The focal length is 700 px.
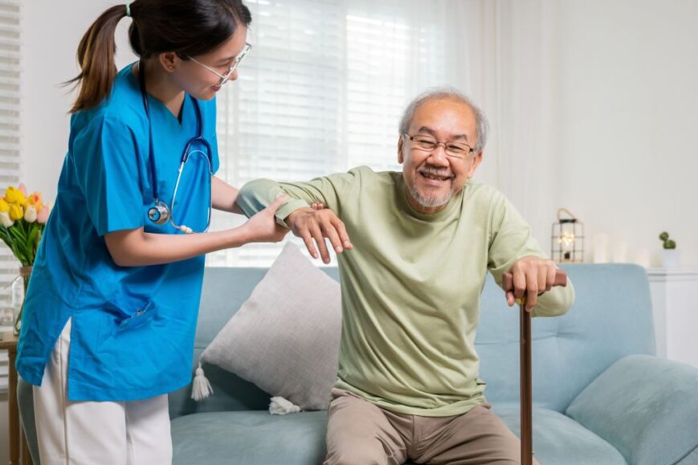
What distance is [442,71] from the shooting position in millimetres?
3937

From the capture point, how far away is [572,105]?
3902 millimetres

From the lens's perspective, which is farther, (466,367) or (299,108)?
(299,108)

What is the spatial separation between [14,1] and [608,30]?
2866 mm

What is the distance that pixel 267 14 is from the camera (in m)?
3.45

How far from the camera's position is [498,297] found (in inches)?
94.4

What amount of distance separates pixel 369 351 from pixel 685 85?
8.01ft

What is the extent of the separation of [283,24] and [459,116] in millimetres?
1965

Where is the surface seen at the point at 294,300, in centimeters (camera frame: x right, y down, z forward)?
(-18, 22, 229)

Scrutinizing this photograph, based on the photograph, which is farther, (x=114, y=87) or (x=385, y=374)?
(x=385, y=374)

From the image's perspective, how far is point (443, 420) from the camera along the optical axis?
1.73m

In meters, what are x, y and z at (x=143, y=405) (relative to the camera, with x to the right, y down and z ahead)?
(-0.40, 0.34, 1.38)

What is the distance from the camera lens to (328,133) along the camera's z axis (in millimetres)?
3621

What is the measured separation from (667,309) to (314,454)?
211 centimetres

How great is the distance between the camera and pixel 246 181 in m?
3.43

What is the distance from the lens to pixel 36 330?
4.24ft

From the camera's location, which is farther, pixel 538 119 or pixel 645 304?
pixel 538 119

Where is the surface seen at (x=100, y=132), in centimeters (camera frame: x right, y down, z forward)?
(-43, -17, 122)

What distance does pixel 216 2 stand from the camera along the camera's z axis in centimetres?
126

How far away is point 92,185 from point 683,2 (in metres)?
3.12

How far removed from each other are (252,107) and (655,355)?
2.11 meters

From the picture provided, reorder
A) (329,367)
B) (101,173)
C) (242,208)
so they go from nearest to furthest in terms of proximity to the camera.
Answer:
(101,173), (242,208), (329,367)

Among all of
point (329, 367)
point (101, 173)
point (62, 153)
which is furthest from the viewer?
point (62, 153)
